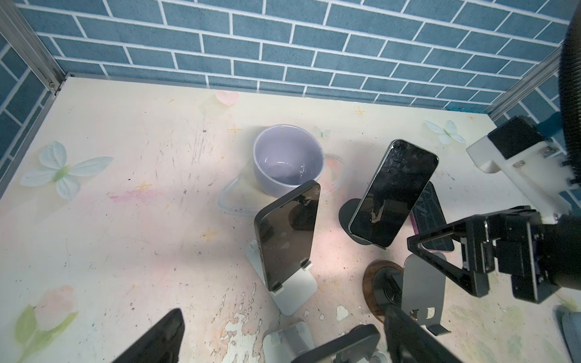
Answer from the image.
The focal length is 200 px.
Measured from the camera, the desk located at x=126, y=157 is 361 millimetres away.
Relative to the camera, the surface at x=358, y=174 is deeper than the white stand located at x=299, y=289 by 132 millimetres.
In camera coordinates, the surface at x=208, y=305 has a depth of 280 millimetres.
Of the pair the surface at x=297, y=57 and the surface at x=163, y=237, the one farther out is the surface at x=297, y=57.
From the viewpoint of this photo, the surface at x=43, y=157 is 336 millimetres away.
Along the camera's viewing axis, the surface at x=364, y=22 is 424 millimetres out.
